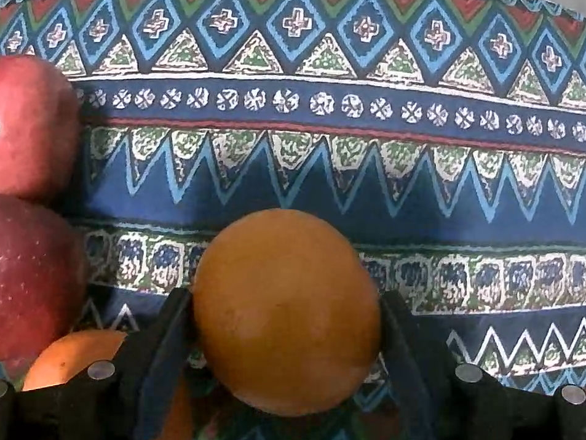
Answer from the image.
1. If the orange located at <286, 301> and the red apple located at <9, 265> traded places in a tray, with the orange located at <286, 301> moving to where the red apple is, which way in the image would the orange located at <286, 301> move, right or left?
left
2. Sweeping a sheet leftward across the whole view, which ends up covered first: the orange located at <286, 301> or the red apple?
the orange
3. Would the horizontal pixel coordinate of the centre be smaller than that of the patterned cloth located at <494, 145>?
yes
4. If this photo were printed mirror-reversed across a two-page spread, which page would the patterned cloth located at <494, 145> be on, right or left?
left
